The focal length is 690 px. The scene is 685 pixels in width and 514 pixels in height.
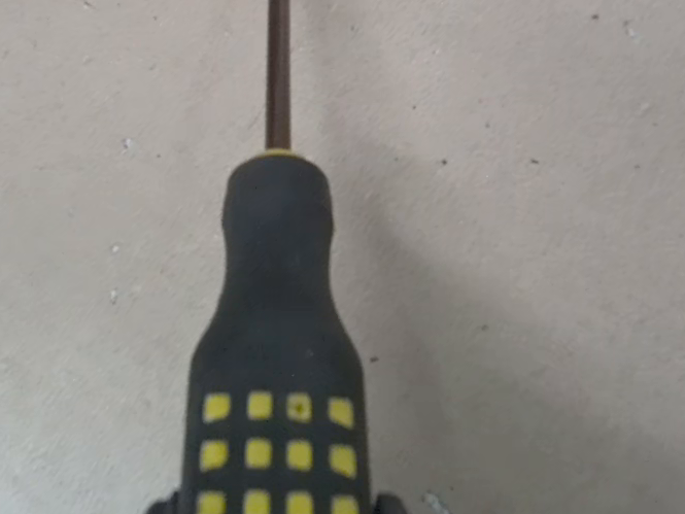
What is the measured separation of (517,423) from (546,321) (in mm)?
21

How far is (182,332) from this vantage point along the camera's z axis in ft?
0.528

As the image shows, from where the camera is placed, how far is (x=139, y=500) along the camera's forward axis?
0.503 ft

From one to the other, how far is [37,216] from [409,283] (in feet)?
0.303

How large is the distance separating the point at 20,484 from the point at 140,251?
0.177 ft

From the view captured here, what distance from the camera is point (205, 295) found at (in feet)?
0.534

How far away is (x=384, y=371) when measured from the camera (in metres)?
0.159

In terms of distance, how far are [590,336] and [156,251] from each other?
0.099m

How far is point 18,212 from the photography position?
168mm

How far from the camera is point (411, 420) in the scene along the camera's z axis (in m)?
0.156

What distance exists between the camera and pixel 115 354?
0.526 feet

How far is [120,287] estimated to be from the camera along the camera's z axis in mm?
163

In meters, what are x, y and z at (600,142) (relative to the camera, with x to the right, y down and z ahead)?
(0.059, -0.026, 0.169)

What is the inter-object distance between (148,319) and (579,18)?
4.98 inches

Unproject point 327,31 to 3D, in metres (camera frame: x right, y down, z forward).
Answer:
(-0.005, -0.056, 0.177)

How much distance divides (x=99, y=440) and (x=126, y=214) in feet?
0.160

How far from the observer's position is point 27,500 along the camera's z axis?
0.505 ft

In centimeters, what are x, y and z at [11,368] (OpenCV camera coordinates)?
(-7.8, 2.4, 16.0)
